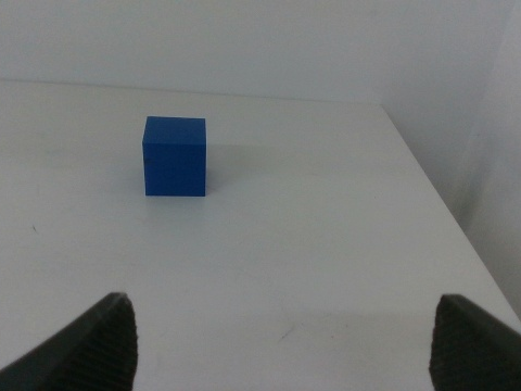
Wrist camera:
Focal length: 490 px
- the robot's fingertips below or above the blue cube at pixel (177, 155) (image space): below
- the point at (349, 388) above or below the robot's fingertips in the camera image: below
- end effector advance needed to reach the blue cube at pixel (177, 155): 29.4 cm
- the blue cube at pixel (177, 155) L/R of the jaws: left
